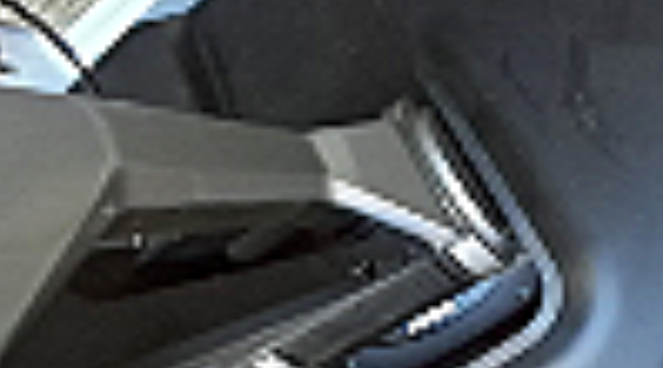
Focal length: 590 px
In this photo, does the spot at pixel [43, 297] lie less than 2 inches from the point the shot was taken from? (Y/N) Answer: N
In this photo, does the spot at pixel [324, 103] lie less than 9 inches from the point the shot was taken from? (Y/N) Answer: N
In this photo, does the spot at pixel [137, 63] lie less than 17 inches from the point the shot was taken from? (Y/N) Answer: N
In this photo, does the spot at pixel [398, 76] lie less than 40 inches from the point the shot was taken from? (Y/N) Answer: Y
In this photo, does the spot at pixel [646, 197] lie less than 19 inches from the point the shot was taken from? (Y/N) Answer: Y
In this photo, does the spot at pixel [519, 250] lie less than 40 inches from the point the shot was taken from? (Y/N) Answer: Y
